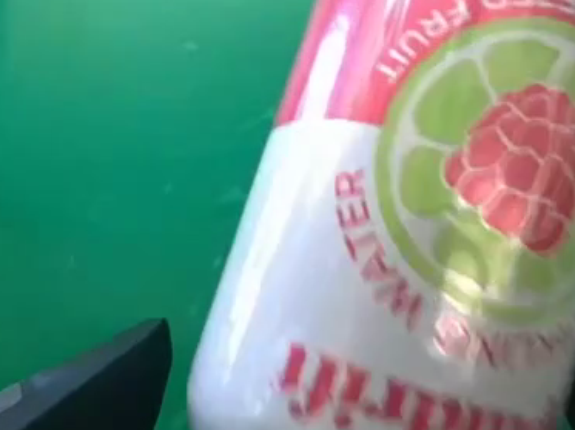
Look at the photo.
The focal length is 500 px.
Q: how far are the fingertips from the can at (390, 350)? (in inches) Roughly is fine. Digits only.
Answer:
2
